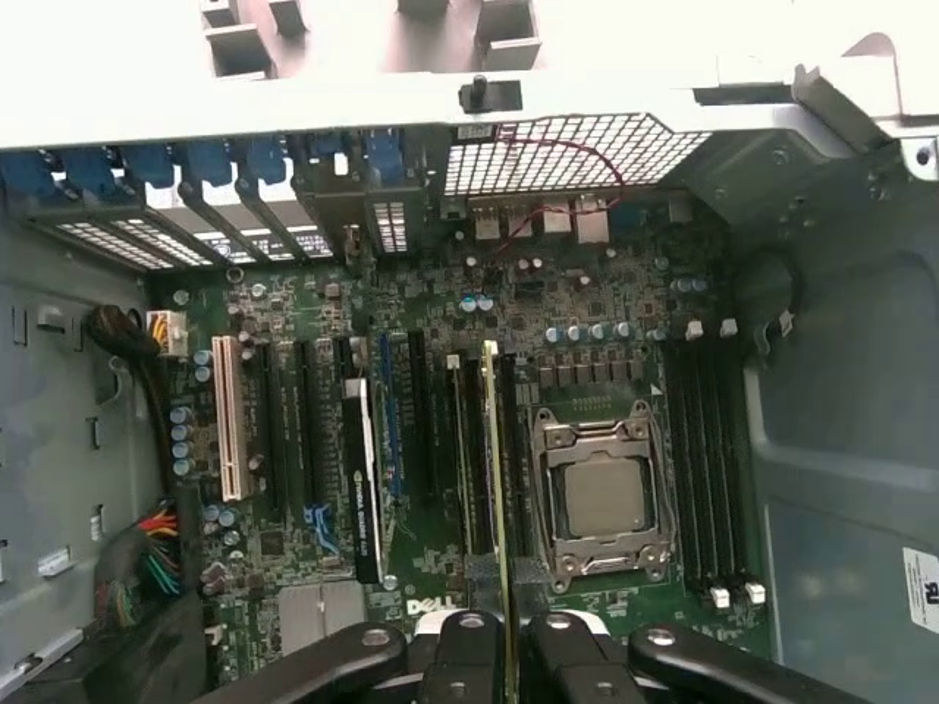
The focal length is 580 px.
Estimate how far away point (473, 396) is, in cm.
32.2
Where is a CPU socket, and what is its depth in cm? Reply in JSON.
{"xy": [605, 506], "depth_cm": 32.1}
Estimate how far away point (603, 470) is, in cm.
32.2
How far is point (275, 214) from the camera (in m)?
0.241
